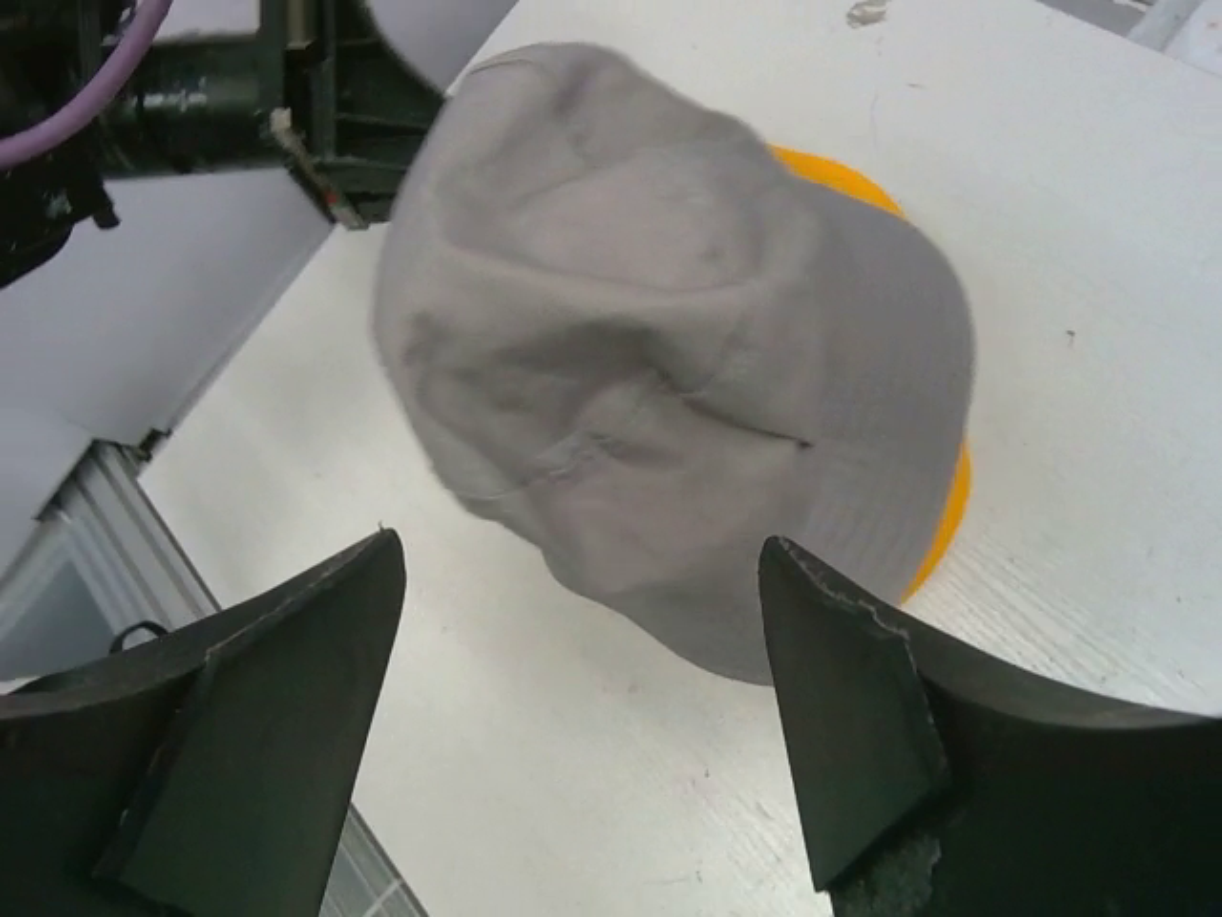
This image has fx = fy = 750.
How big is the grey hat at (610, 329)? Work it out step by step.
Physical size ≈ 21.6 cm
Opposite edges: (398, 203), (938, 523)
Size in pixels = √((938 - 398)² + (523 - 203)²) = 628 px
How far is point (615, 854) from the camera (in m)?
0.451
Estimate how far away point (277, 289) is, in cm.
70.1
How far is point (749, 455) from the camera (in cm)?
24.1
